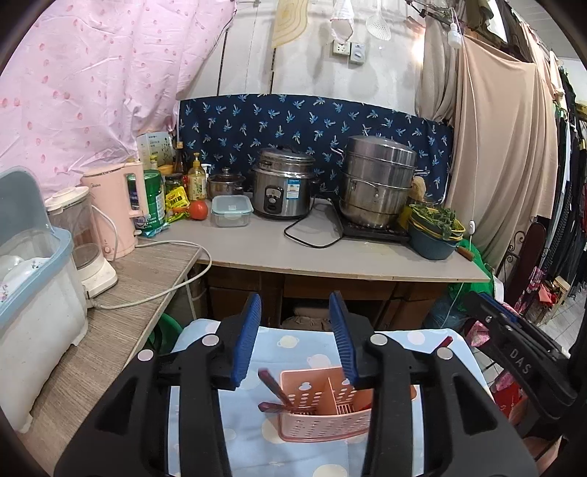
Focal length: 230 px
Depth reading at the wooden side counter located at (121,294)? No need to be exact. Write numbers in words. thirty-eight centimetres
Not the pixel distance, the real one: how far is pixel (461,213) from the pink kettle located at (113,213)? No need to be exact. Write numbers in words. one hundred forty-six centimetres
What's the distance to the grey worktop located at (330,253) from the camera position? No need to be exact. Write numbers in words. seventy-one centimetres
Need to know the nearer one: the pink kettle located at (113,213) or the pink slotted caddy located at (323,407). the pink slotted caddy
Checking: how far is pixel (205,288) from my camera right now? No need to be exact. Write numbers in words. eighty-two centimetres
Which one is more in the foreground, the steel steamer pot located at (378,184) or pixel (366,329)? pixel (366,329)
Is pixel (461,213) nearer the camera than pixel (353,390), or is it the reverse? pixel (353,390)
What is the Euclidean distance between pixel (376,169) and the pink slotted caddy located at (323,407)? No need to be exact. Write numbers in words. seventy centimetres
